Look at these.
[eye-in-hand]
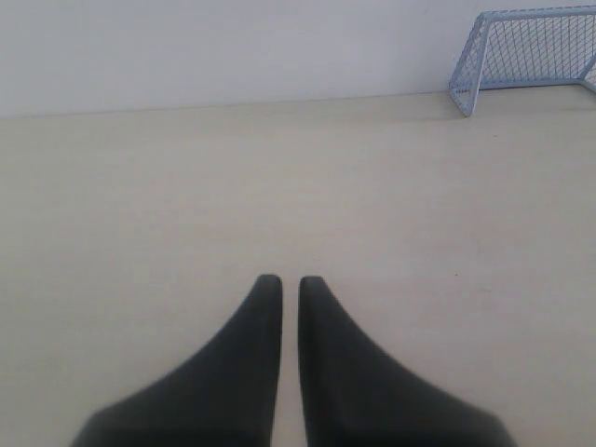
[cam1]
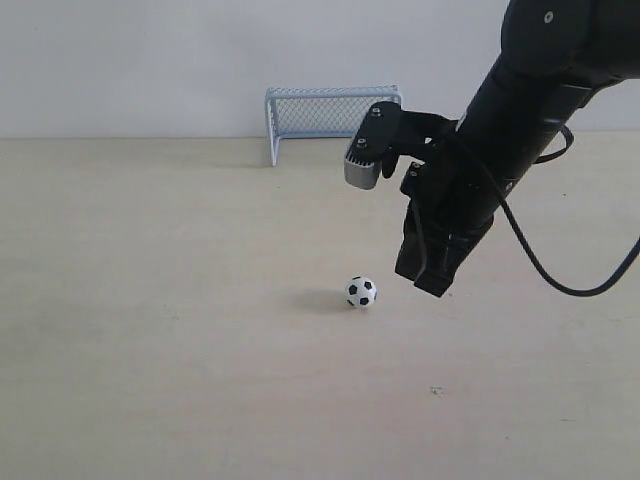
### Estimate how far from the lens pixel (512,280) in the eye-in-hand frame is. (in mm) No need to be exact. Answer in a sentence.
From the lens, pixel (512,280) in the eye-in-hand frame is about 353 mm away.

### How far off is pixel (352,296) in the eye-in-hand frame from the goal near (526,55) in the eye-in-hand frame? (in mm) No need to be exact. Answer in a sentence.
The vector from the goal near (526,55) in the eye-in-hand frame to pixel (352,296) in the eye-in-hand frame has a length of 446 mm.

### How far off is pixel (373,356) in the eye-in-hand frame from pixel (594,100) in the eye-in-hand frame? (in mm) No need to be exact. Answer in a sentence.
The distance from pixel (594,100) in the eye-in-hand frame to pixel (373,356) in the eye-in-hand frame is 647 mm.

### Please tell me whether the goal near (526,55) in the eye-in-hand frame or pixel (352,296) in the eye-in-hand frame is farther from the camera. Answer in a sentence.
Comparing pixel (352,296) in the eye-in-hand frame and the goal near (526,55) in the eye-in-hand frame, the more distant object is the goal near (526,55) in the eye-in-hand frame.

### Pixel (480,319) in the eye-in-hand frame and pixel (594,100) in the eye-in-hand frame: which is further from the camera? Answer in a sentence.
Looking at pixel (480,319) in the eye-in-hand frame and pixel (594,100) in the eye-in-hand frame, the one further back is pixel (594,100) in the eye-in-hand frame.

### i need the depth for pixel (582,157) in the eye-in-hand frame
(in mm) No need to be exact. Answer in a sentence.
The range from the camera to pixel (582,157) in the eye-in-hand frame is 483 mm.

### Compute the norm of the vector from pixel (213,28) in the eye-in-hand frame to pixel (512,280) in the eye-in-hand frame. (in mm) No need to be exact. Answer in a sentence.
Measured in 3D, the distance from pixel (213,28) in the eye-in-hand frame to pixel (512,280) in the eye-in-hand frame is 480 mm.

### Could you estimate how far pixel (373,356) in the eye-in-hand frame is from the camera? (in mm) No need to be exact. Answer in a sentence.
From the lens, pixel (373,356) in the eye-in-hand frame is about 83 mm away.

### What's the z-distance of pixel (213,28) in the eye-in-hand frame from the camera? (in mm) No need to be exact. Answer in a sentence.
Looking through the camera, pixel (213,28) in the eye-in-hand frame is about 616 mm away.

